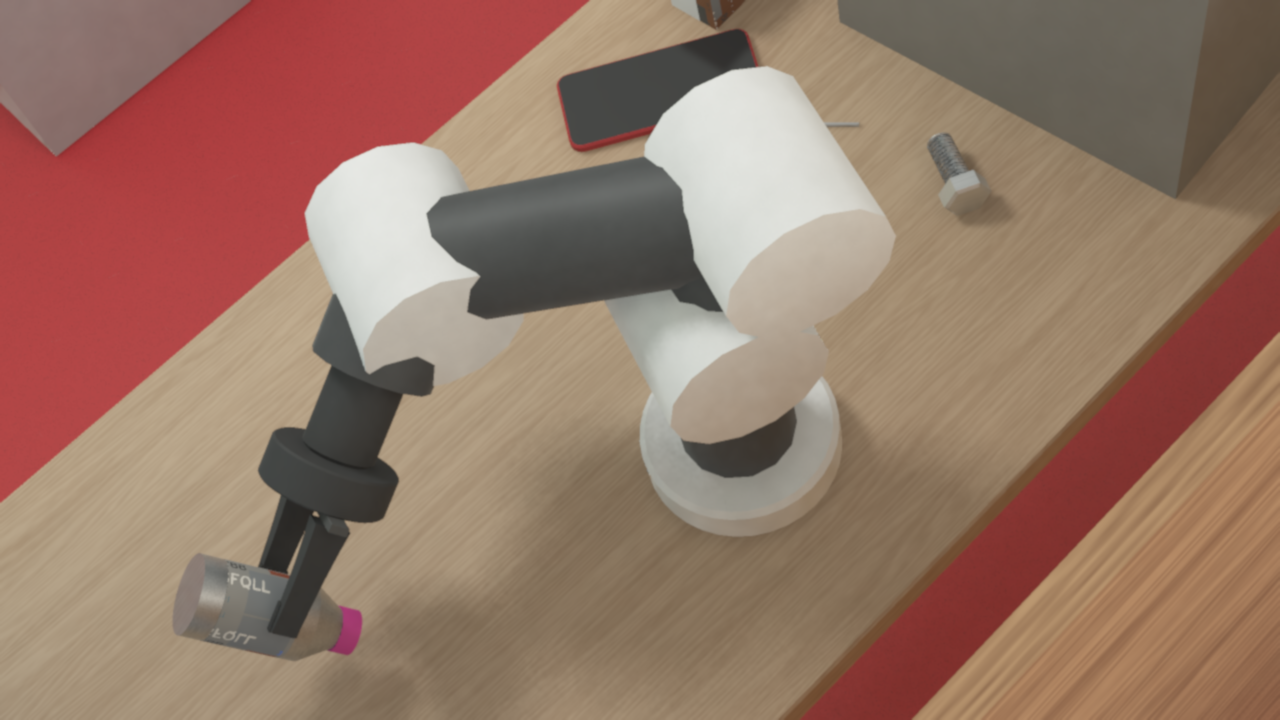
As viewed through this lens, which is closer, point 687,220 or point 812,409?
point 687,220

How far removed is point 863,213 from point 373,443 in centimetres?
34.7

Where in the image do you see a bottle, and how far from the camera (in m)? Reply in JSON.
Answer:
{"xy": [248, 610], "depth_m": 1.078}

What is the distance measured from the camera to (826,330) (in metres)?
1.238

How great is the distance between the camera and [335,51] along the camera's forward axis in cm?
238.1

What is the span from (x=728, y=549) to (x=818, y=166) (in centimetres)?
33.0

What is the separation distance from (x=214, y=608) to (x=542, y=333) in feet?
1.081

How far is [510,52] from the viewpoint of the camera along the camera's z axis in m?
2.327

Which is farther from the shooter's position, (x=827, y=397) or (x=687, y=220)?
(x=827, y=397)

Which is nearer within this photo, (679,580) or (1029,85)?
(679,580)

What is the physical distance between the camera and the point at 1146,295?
3.965ft

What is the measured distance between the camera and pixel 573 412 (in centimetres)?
124.0

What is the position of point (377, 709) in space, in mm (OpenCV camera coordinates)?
(-173, 231, 1154)

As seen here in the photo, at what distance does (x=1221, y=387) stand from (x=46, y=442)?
54.60 inches

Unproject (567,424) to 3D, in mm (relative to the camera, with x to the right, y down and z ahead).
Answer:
(-51, 46, 1236)

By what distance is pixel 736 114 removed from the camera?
3.124ft

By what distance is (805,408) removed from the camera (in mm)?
1171

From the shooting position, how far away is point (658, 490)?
117.5 centimetres
